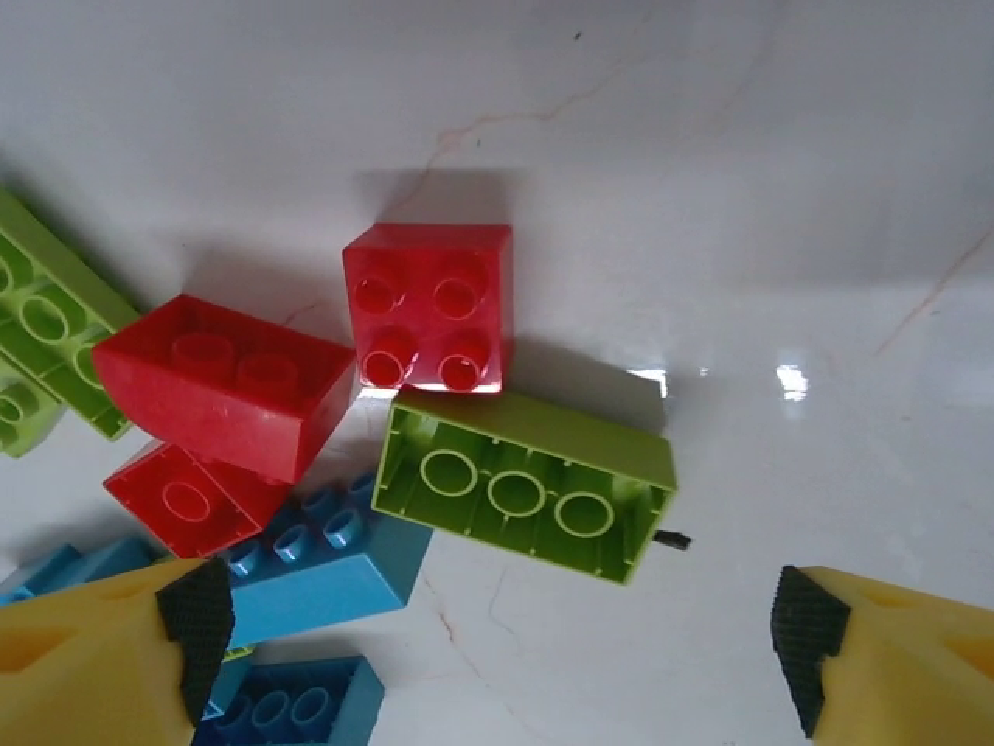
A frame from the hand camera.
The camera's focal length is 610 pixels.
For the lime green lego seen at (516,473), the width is 3.6 centimeters.
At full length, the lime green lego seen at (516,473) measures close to 6.2 centimeters.
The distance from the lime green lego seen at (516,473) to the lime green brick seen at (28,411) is 13.3 centimeters.
